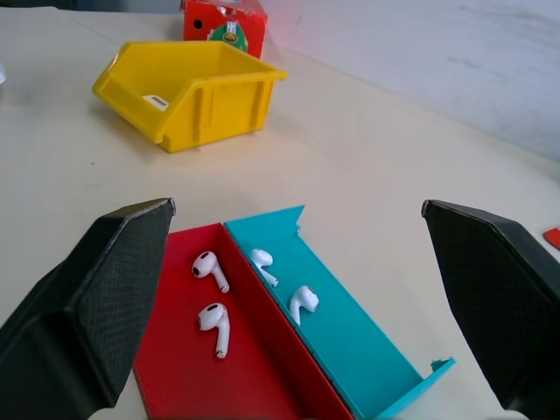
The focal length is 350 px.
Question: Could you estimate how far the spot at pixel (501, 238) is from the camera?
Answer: about 6.8 centimetres

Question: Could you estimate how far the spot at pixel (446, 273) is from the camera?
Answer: about 8.8 centimetres

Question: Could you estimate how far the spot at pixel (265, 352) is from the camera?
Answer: about 20.8 centimetres

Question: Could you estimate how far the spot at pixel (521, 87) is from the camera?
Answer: about 67.2 centimetres

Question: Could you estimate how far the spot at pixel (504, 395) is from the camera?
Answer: about 6.6 centimetres

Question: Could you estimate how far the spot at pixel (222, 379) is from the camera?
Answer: about 19.0 centimetres

